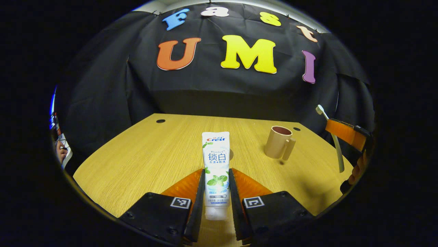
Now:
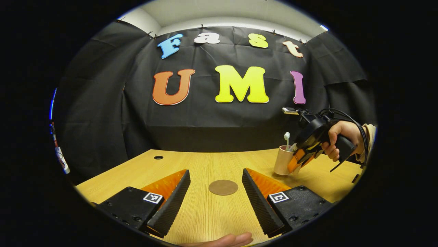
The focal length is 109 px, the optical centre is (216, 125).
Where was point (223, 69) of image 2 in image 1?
[231, 38]
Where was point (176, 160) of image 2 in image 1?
[177, 123]
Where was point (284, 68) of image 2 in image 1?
[296, 46]
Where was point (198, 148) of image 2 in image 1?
[201, 112]
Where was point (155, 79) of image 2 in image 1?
[159, 48]
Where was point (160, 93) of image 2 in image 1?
[165, 60]
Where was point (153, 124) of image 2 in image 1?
[157, 89]
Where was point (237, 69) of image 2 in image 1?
[246, 39]
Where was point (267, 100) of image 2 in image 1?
[274, 71]
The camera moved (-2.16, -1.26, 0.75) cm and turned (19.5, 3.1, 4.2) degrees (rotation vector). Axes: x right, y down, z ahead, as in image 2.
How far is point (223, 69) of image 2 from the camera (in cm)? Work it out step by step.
Same point in image 1: (231, 38)
Lens distortion: too large to triangulate
Estimated depth ≈ 62.7 cm
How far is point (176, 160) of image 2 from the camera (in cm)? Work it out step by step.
Same point in image 1: (177, 123)
Lens distortion: too large to triangulate
Estimated depth ≈ 49.0 cm
